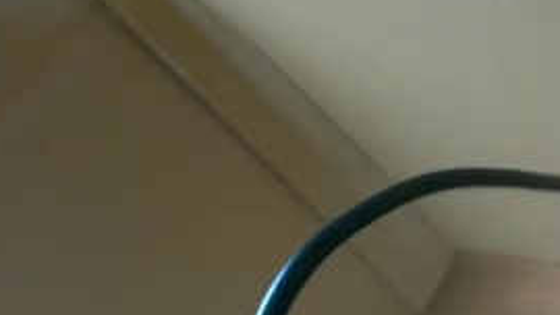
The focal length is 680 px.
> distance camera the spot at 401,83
Roughly 73.8 cm.
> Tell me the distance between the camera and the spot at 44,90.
Roughly 79.2 cm.
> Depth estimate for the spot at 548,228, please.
Roughly 80.4 cm.
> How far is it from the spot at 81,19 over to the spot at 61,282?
Roughly 31.9 cm.
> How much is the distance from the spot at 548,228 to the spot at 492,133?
Roughly 16.9 cm.
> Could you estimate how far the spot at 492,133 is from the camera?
Roughly 71.0 cm.
